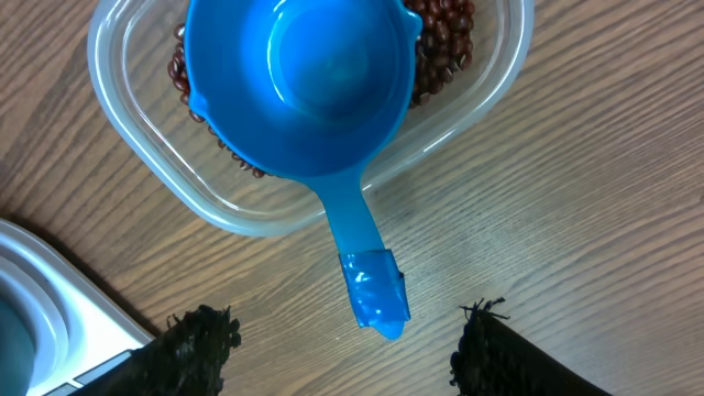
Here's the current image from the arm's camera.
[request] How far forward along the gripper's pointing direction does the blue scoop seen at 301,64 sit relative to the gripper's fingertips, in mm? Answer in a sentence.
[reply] The axial distance from the jaws to the blue scoop seen at 301,64 is 101 millimeters.
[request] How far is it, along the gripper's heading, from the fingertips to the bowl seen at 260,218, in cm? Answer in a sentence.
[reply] For the fingertips to be even with the bowl seen at 260,218, the arm must advance 7.2 centimeters.
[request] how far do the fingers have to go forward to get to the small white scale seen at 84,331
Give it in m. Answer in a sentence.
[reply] The along-axis distance from the fingertips to the small white scale seen at 84,331 works out to 0.122 meters.
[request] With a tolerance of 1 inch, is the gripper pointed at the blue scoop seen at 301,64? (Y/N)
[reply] N
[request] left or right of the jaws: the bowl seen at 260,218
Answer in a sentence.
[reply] To grasp the bowl seen at 260,218, the jaws have to slide left.
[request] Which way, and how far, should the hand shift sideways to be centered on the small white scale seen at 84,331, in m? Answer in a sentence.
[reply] The lateral offset of the small white scale seen at 84,331 from the gripper fingertips is 0.195 meters to the left.
